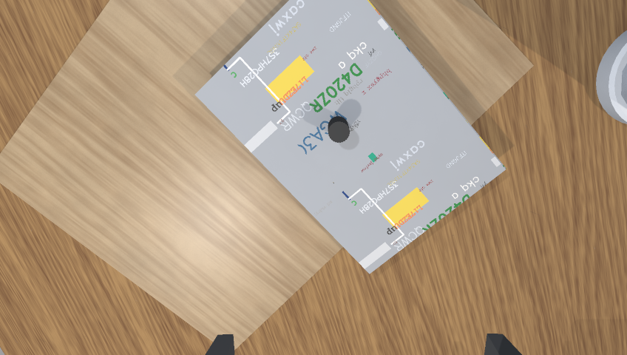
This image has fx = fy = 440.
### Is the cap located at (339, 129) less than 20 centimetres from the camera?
No.

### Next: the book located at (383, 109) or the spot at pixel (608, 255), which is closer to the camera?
The book located at (383, 109).

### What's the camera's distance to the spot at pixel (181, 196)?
42.8 centimetres.

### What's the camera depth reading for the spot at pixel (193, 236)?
44.1 centimetres.

